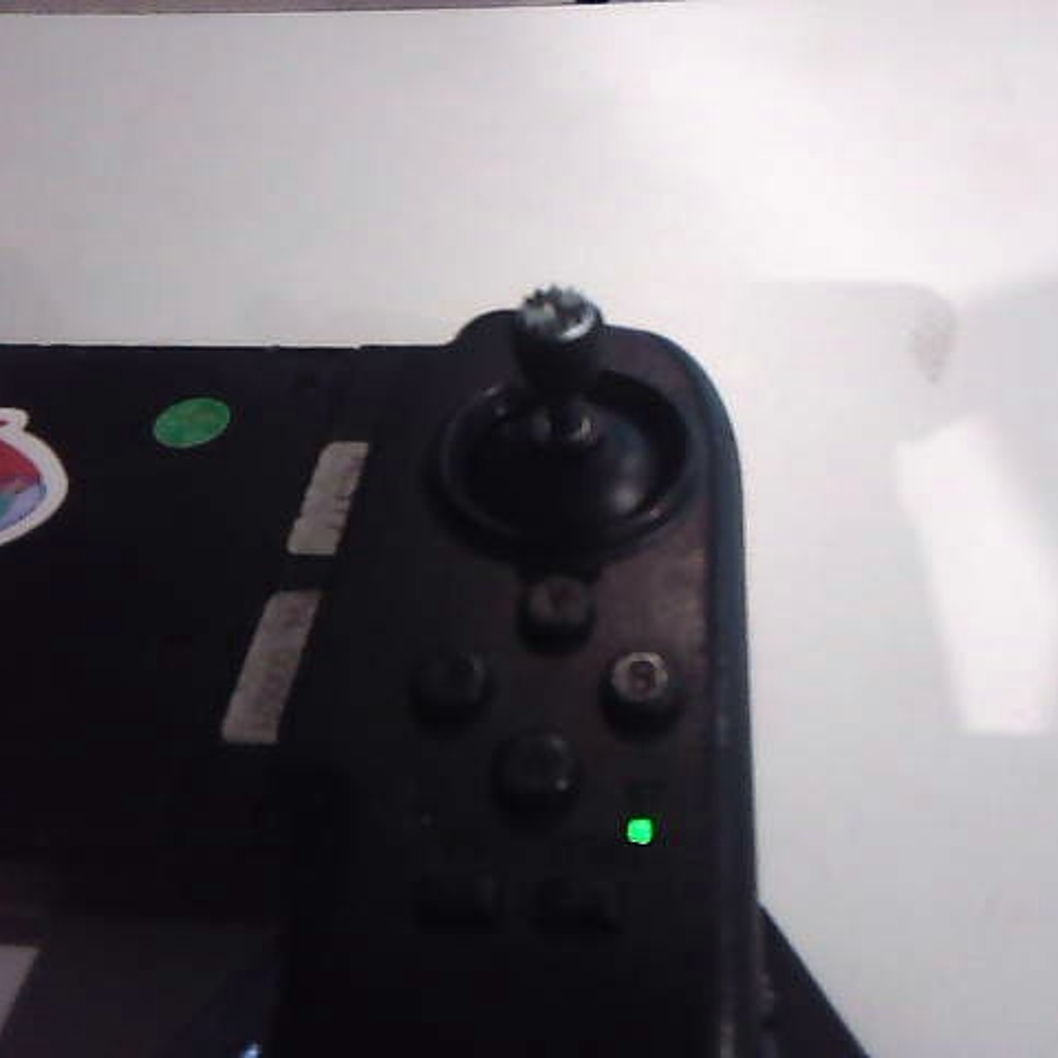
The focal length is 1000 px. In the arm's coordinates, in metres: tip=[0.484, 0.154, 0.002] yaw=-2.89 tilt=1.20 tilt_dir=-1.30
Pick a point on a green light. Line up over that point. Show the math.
Green light: at (635, 832)
Spot straight below the gripper: (534, 916)
Error right in the picture ≈ 0.011 m
Error up in the picture ≈ 0.003 m
Picture right, in the arm's axes = (cos(yaw), sin(yaw)) = (cos(-2.89), sin(-2.89)) = (-0.969, -0.249)
Picture up, in the arm's axes = (-sin(yaw), cos(yaw)) = (0.249, -0.969)
Move = error right × picture right + error up × picture up = 0.011 × (-0.969, -0.249) + 0.003 × (0.249, -0.969) = (-0.010, -0.006) m
Goal = tip + move = (0.484, 0.154) + (-0.010, -0.006) = (0.474, 0.148) m
Length of the move = √((-0.010)² + (-0.006)²) = 0.012 m
Lined up already (within 0.02 m)? 0.012 < 0.02, so yes
